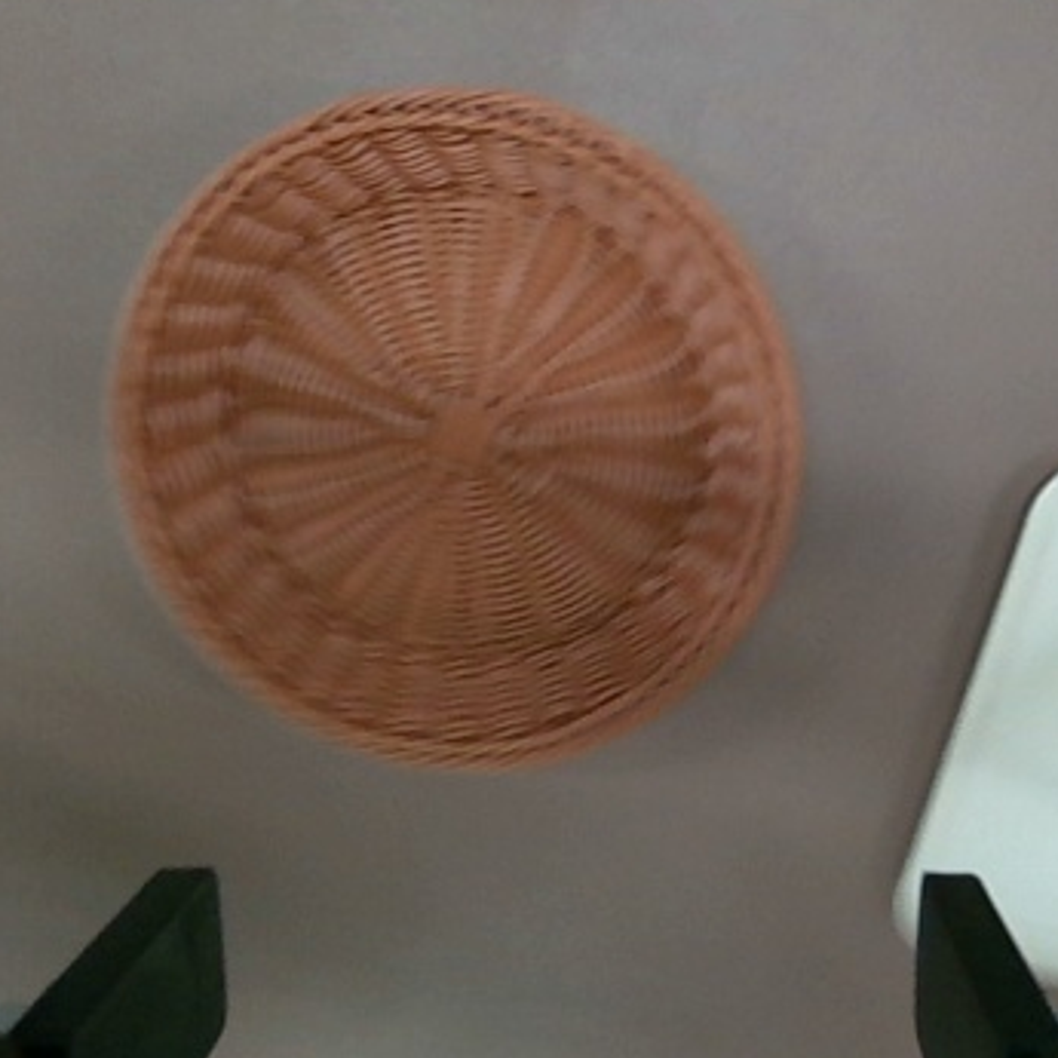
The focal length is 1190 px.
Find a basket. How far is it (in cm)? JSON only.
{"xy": [458, 424], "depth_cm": 54.2}
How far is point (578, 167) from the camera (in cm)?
48.8
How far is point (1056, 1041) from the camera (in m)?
0.112
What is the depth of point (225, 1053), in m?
0.630
